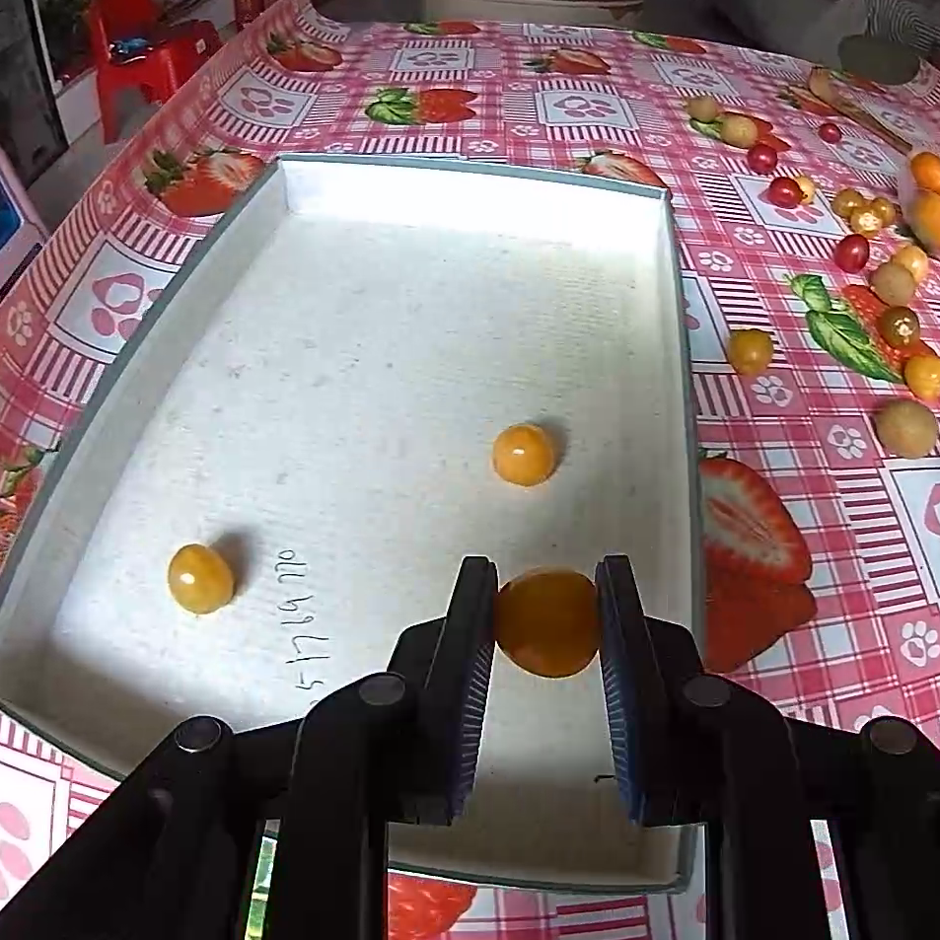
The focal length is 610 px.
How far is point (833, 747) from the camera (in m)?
0.067
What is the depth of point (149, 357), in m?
0.206
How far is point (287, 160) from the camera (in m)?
0.286
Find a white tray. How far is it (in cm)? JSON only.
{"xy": [313, 396], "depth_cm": 22.6}
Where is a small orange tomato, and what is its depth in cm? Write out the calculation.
Pixel: (521, 453)
Edge pixels: (491, 459), (555, 450)
Size in the image = √((555 − 491)² + (459 − 450)²) = 65 px
Physical size ≈ 2.1 cm
Depth = focal length × physical size / size in the image = 610 × 2.1 / 65 = 19.7 cm
